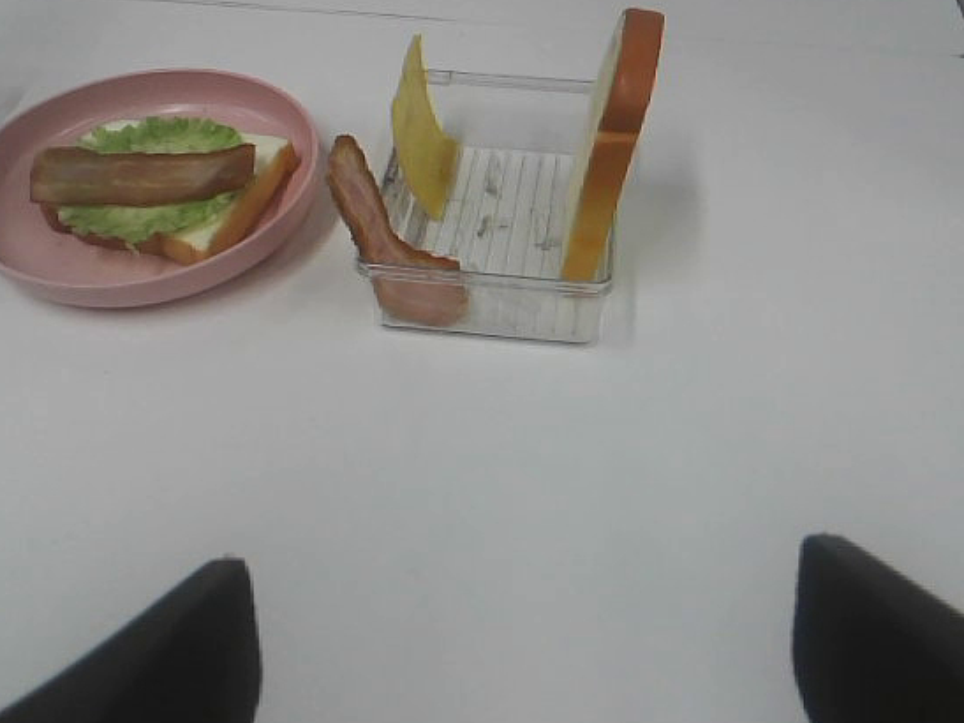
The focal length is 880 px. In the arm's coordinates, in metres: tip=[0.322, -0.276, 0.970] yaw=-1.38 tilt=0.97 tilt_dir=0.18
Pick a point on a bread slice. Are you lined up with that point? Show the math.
Bread slice: pixel (624, 85)
Where the gripper would land if it went straight down: below the image
Error right in the image ≈ 0.060 m
Error up in the image ≈ 0.299 m
Image right, in the arm's axes = (cos(yaw), sin(yaw)) = (cos(-1.38), sin(-1.38)) = (0.190, -0.982)
Image up, in the arm's axes = (-sin(yaw), cos(yaw)) = (0.982, 0.190)
Move = error right × image right + error up × image up = 0.060 × (0.190, -0.982) + 0.299 × (0.982, 0.190) = (0.305, -0.002) m
New position = tip + move = (0.322, -0.276) + (0.305, -0.002) = (0.627, -0.278) m
Length of the move = √(0.305² + (-0.002)²) = 0.305 m
Lined up (within 0.02 m)? 0.305 ≥ 0.02, so no
